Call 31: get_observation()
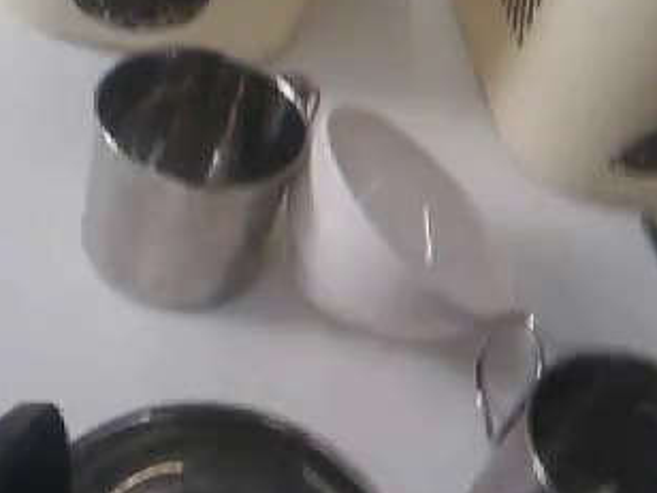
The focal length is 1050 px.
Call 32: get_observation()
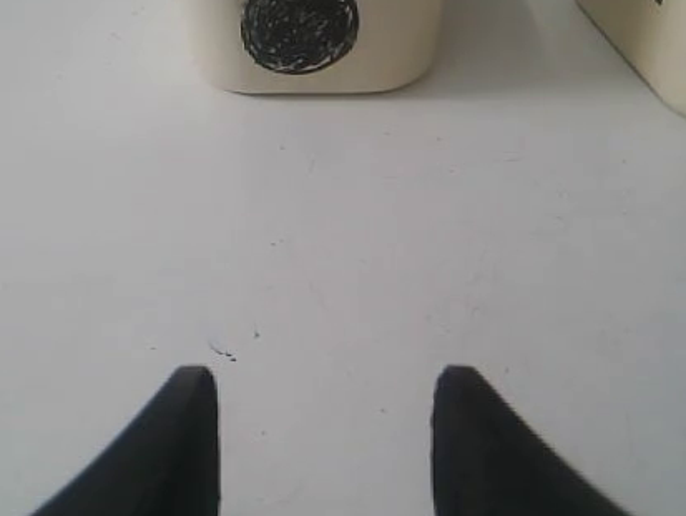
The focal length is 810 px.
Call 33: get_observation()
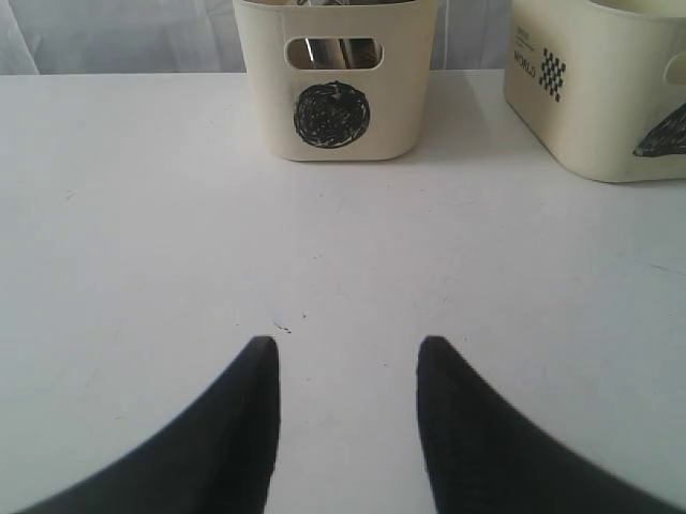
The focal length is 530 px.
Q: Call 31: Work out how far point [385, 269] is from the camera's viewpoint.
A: 0.388 m from the camera.
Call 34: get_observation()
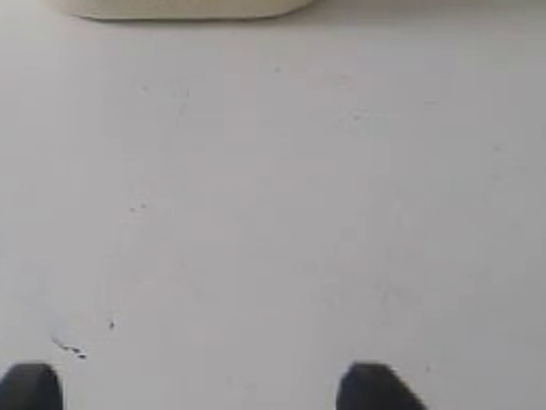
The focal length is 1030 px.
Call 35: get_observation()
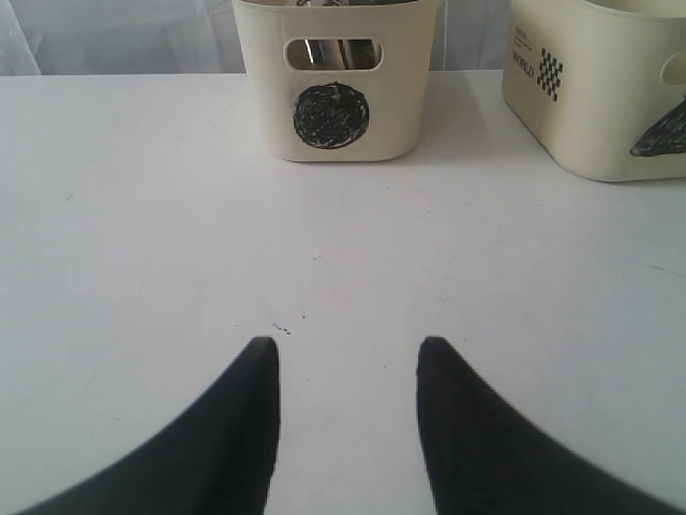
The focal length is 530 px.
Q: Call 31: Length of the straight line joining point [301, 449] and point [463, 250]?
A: approx 0.144 m
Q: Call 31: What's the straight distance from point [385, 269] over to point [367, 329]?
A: I get 0.059 m.
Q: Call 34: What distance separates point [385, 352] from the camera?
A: Estimated at 0.336 m.
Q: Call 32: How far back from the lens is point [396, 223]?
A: About 0.400 m.
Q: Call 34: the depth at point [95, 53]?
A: About 0.476 m from the camera.
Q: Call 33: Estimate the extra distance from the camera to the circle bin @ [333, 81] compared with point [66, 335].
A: Around 0.108 m deeper.
